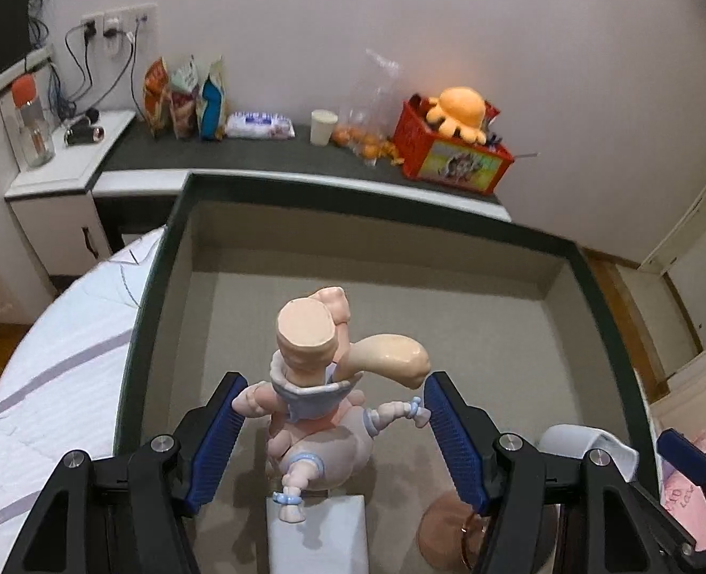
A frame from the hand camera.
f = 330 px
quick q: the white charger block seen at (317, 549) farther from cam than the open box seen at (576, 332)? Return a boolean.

false

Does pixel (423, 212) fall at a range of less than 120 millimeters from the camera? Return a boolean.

false

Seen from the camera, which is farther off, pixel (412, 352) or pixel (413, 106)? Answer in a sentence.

Pixel (413, 106) is farther.

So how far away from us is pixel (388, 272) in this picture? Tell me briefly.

Close to 216 millimeters.

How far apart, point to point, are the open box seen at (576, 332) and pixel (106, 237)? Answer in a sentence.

It comes to 985 millimeters.

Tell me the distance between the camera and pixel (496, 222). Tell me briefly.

203 millimeters, roughly.

